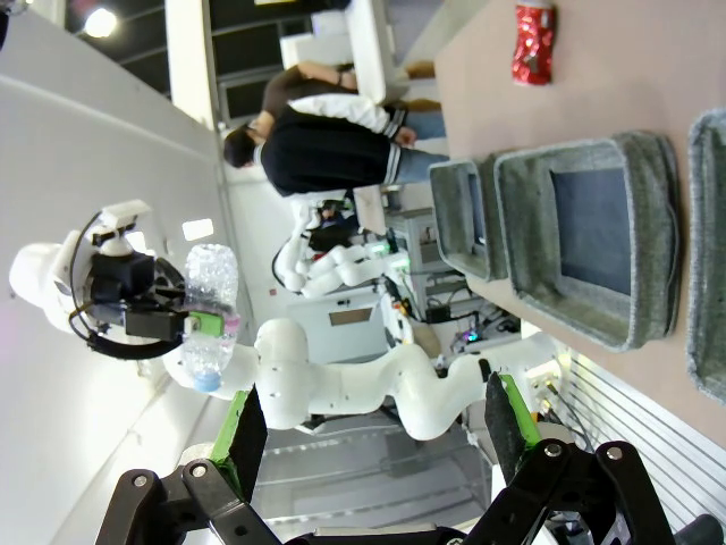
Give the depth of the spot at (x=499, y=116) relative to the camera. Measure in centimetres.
69 centimetres
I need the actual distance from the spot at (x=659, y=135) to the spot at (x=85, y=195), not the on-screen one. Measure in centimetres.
279 centimetres
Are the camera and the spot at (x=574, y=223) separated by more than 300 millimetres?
Yes
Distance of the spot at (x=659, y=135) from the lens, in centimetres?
33 centimetres
